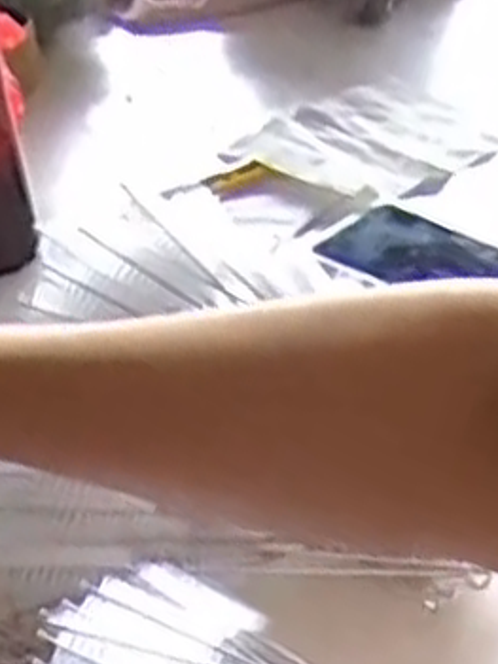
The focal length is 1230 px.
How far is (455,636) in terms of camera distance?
1.572ft

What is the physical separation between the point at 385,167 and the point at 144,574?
41.1 centimetres

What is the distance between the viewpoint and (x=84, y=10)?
101.1 cm

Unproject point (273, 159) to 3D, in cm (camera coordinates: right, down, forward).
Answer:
(1.7, -11.0, 81.3)

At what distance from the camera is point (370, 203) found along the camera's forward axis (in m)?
0.76

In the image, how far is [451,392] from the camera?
322 mm

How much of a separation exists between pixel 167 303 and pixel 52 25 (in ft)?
1.54

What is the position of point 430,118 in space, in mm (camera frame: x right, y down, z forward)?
(128, -149, 873)

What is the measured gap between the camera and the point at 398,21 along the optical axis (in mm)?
1012

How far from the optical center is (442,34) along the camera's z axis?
1025 millimetres

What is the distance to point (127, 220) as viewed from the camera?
0.57 meters

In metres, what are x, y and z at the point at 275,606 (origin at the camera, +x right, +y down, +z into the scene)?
(0.011, 0.116, 0.513)

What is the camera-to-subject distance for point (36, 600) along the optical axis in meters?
0.49

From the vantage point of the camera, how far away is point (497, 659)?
466 mm

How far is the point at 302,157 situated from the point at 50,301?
30.6 centimetres
